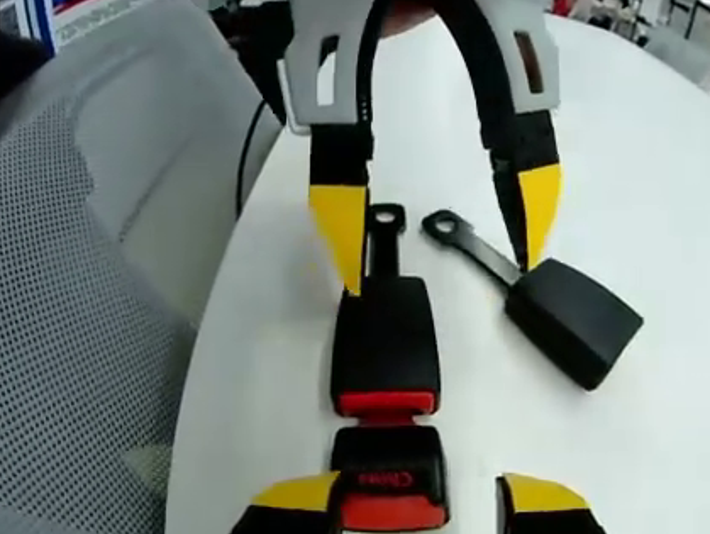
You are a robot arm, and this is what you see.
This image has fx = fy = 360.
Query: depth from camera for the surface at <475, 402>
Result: 174 millimetres
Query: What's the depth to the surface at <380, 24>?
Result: 117 millimetres
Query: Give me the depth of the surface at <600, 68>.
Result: 578 millimetres
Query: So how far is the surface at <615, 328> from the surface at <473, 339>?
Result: 87 millimetres
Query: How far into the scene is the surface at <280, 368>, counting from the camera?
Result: 198 millimetres
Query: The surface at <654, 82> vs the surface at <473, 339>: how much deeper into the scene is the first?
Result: 395 millimetres
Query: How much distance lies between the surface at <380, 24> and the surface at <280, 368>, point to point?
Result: 180 millimetres
